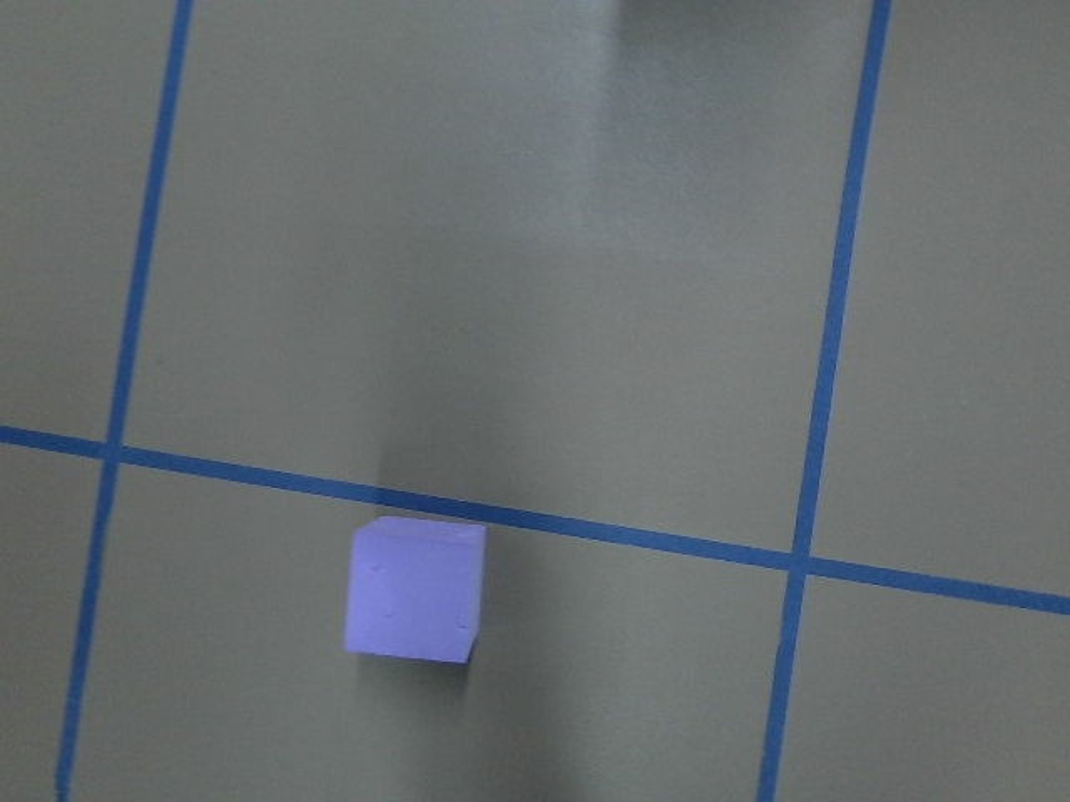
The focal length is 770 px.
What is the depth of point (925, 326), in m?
0.468
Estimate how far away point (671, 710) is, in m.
0.471
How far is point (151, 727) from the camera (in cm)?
48.3
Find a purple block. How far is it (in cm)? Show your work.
Pixel: (413, 568)
Opposite edges: (350, 583), (480, 594)
Span in pixels = sqrt((480 - 350)^2 + (594 - 583)^2) = 130 px
Real span: about 6.7 cm
Depth = focal length * real span / span in pixels = 770 * 6.7 / 130 = 39.7 cm
